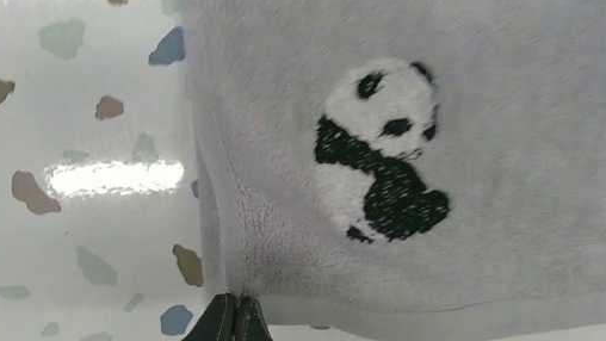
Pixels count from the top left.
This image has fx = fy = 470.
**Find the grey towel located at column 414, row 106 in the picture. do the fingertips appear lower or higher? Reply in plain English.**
The fingertips are lower in the picture.

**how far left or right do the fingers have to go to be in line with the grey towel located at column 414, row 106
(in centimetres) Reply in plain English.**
Seen from the wrist camera, the grey towel located at column 414, row 106 is offset from the fingertips by 5.8 centimetres to the right.

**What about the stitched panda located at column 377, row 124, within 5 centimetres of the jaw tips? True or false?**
false

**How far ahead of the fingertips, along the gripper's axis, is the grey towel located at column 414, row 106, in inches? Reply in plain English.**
To be level with the grey towel located at column 414, row 106, the gripper must still advance 2.0 inches.

